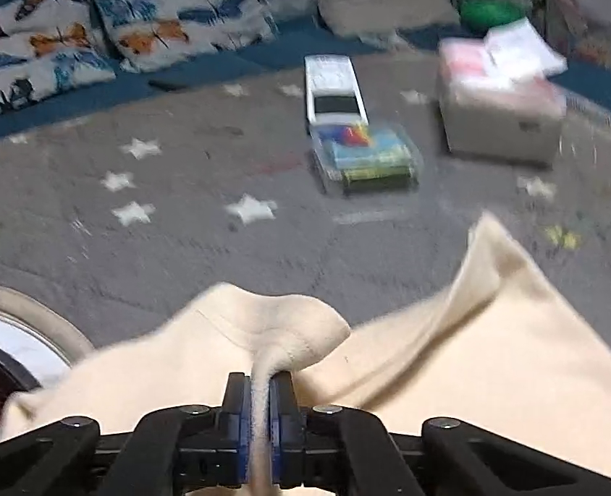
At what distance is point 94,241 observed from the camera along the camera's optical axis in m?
0.287

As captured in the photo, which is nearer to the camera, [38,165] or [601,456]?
[601,456]

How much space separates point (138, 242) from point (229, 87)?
0.833ft

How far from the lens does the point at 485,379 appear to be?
8.02 inches

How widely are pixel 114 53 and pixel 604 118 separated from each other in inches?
61.11

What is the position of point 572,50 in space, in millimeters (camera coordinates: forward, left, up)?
(1726, -998, 724)

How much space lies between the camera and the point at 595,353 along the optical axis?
207 millimetres

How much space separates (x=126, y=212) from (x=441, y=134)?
243mm

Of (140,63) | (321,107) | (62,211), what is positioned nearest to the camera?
(62,211)

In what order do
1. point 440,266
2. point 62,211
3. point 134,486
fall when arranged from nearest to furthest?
point 134,486 < point 440,266 < point 62,211

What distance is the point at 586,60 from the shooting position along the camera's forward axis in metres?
1.693

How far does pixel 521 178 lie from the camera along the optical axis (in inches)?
13.90

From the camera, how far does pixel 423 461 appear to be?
0.092 meters

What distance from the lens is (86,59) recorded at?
147.7cm

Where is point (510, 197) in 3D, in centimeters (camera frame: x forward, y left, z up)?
(33.0, -13.2, 3.2)

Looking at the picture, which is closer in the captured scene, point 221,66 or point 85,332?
point 85,332

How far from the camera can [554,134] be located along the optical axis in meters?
0.354

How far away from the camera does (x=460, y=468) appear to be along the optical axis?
0.078 metres

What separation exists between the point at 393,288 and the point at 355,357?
6.3 centimetres

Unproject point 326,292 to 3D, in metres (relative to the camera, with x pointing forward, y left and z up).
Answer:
(0.257, -0.010, -0.021)

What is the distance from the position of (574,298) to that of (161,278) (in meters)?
0.211

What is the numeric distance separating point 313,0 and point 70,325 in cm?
205.7

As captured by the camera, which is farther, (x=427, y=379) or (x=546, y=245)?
(x=546, y=245)
